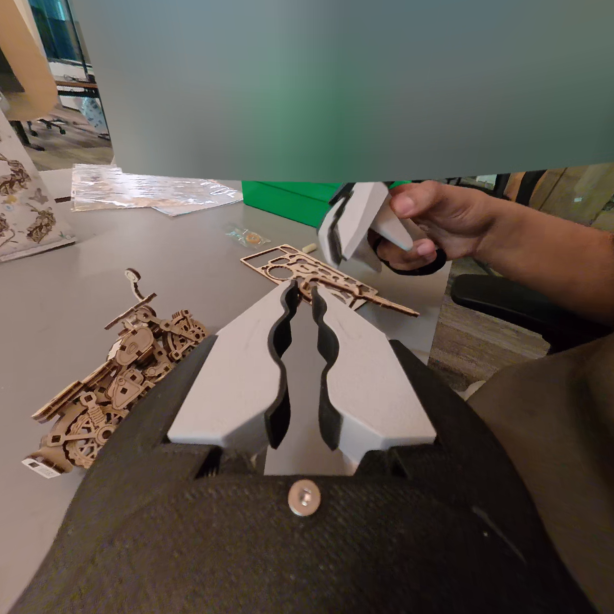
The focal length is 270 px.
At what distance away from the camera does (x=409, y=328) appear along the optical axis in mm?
303

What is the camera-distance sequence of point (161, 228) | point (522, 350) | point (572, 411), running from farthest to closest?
point (522, 350), point (161, 228), point (572, 411)

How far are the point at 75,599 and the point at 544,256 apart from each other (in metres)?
0.353

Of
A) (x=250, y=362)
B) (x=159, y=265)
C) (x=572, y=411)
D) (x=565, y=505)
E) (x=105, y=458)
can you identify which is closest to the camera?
(x=105, y=458)

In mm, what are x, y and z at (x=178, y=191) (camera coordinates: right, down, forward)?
(-260, -233, 554)

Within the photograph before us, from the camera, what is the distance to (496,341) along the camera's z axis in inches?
57.99

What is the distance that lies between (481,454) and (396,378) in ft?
0.085

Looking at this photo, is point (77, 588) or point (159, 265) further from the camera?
point (159, 265)

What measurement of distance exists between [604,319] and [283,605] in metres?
0.385

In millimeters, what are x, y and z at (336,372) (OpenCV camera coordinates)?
(9, 20, 81)

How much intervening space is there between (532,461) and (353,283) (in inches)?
9.55

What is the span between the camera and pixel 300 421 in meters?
0.198

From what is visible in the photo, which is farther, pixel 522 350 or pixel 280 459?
pixel 522 350

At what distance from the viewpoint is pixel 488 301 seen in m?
0.329

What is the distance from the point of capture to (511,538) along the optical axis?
0.047 metres

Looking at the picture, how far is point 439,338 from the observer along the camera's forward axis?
4.642 feet

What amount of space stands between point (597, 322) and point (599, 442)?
21.7 cm

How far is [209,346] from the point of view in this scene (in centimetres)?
9.1

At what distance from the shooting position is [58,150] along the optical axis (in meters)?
3.200

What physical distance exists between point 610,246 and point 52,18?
718.2cm

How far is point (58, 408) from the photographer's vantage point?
0.471 feet

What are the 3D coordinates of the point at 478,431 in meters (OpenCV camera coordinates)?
(0.041, 0.030, 0.065)

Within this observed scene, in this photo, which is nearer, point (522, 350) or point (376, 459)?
point (376, 459)
